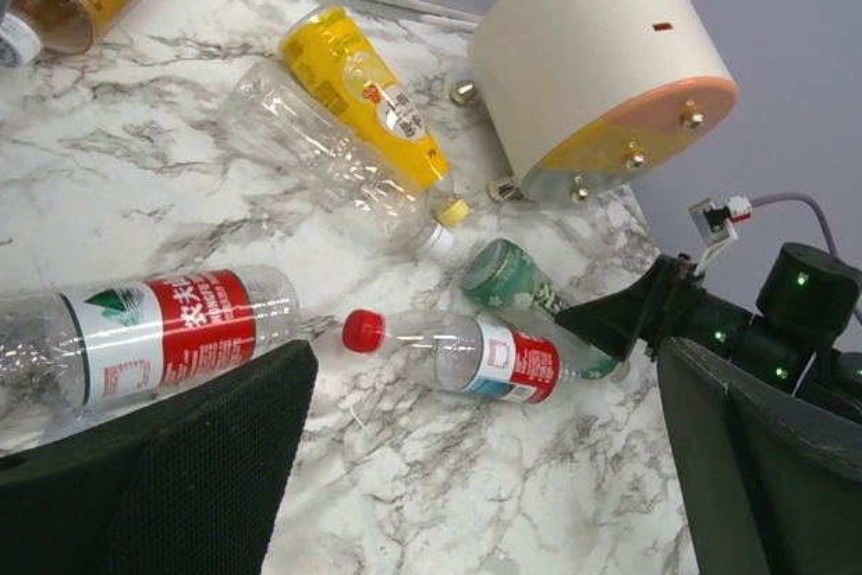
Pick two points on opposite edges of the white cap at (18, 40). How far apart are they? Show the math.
True span ~ 2.9 cm
Edges: (6, 66), (27, 24)
Apparent span = sqrt((27 - 6)**2 + (66 - 24)**2) = 47 px
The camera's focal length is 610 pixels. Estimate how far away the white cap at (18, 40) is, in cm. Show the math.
Depth = focal length * true span / apparent span = 610 * 2.9 / 47 = 37.6 cm
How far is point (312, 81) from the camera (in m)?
0.52
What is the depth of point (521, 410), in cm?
58.1
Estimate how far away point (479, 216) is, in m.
0.65
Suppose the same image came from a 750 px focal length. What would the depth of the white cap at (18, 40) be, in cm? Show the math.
Depth = focal length * true span / apparent span = 750 * 2.9 / 47 = 46.3 cm
